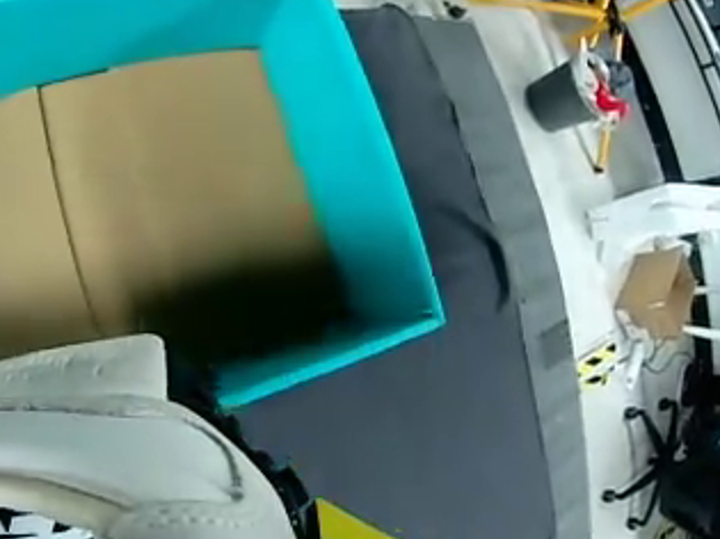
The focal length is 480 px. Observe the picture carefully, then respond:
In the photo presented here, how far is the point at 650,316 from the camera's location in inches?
70.33

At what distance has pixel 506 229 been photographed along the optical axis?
558mm

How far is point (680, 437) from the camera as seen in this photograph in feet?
6.89

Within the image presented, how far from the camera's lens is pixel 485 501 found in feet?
1.66

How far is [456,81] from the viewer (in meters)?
0.55

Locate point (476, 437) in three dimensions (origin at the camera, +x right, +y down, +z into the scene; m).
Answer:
(0.135, 0.183, 0.505)

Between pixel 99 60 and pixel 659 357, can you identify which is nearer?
pixel 99 60

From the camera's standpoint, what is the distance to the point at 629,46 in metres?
2.24

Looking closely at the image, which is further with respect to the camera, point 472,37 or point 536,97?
point 536,97

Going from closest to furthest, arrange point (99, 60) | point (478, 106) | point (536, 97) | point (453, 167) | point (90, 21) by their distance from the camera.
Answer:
point (90, 21) → point (99, 60) → point (453, 167) → point (478, 106) → point (536, 97)

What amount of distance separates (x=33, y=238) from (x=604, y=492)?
7.506 feet

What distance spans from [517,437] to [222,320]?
0.38 m

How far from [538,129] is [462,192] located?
1.48 m

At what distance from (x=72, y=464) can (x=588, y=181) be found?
7.109 ft

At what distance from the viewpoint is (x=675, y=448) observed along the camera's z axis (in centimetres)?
205.5

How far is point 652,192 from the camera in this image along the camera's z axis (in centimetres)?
160.5

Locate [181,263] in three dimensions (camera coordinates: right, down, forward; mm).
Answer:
(-144, -7, 372)

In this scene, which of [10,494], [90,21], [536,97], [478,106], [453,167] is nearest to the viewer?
[10,494]

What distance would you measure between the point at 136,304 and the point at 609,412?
205.9cm

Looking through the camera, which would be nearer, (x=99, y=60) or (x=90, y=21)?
(x=90, y=21)

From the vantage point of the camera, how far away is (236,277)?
1.289 feet

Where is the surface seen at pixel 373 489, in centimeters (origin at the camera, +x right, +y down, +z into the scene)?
(1.8, 21.5, 43.8)

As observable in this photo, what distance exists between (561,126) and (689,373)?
164.3cm
